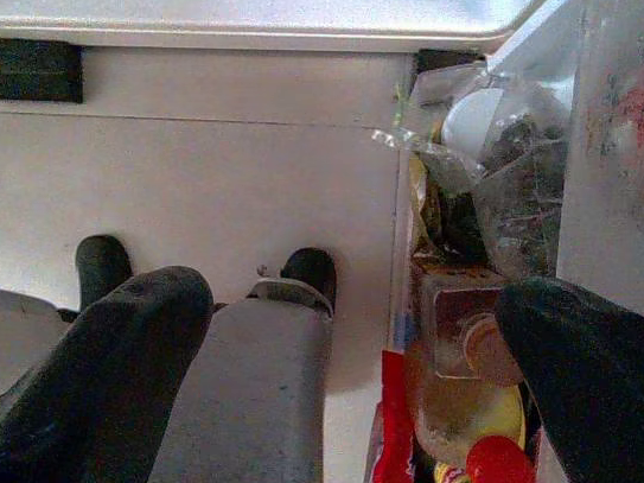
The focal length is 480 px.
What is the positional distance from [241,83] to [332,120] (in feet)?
0.42

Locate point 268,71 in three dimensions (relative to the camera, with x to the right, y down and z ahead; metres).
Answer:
(-0.069, -0.219, 0.614)

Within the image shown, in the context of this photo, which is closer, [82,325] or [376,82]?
[82,325]

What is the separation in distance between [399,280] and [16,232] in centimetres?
52.1

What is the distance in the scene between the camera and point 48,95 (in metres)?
0.60

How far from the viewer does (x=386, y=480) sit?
40.7 centimetres

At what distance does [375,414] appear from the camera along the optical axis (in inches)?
25.30

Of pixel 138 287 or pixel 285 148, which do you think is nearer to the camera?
pixel 138 287

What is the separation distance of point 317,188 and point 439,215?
21.3 cm

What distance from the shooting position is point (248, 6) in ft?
1.74

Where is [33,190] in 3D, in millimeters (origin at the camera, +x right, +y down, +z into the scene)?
(-387, -69, 635)

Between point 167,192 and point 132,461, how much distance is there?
59.6 centimetres

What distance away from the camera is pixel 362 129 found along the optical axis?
2.028 feet

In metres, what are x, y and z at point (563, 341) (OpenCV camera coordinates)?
(0.040, 0.016, 0.080)

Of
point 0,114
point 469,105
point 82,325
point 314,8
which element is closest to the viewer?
point 82,325

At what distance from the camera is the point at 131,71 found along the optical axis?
2.014ft

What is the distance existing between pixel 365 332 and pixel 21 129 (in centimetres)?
53.3

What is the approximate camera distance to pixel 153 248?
0.64m

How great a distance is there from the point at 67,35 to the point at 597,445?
0.66 meters

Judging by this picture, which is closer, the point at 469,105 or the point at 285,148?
the point at 469,105

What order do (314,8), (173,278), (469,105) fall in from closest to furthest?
(173,278), (469,105), (314,8)

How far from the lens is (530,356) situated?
9.1 centimetres

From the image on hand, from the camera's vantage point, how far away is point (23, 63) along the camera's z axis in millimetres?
583
